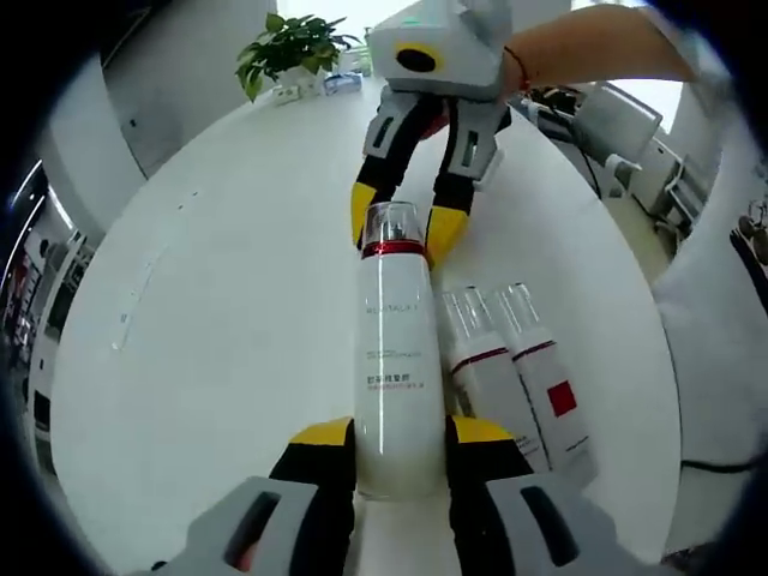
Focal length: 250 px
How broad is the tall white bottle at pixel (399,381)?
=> Roughly 3.7 cm.
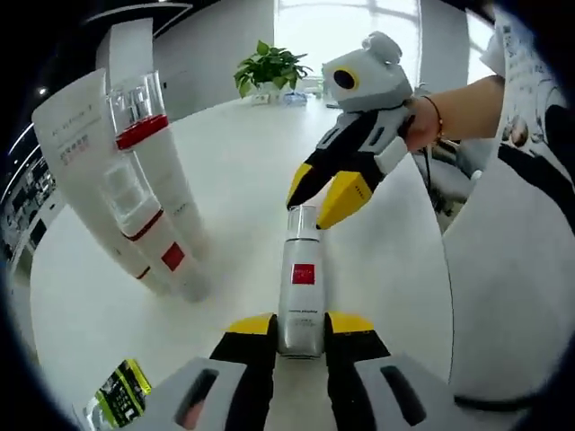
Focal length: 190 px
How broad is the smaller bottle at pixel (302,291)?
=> Roughly 2.6 cm.
